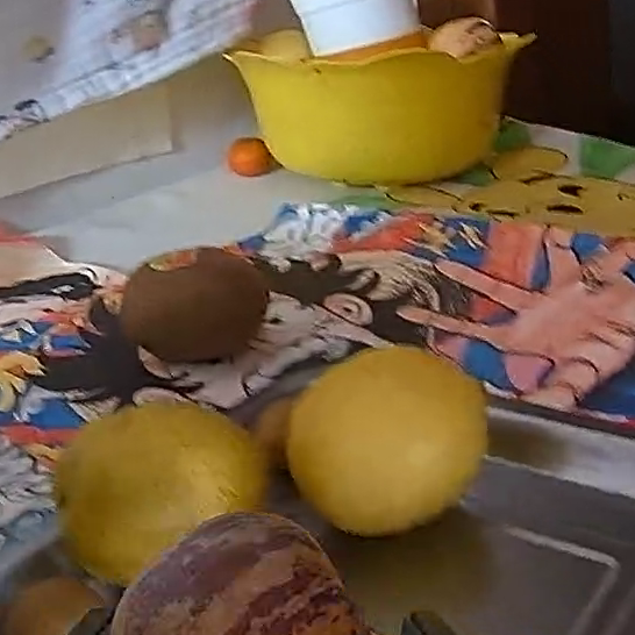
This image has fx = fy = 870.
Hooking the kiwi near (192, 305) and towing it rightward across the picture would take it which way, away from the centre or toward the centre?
toward the centre
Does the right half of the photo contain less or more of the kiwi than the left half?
less
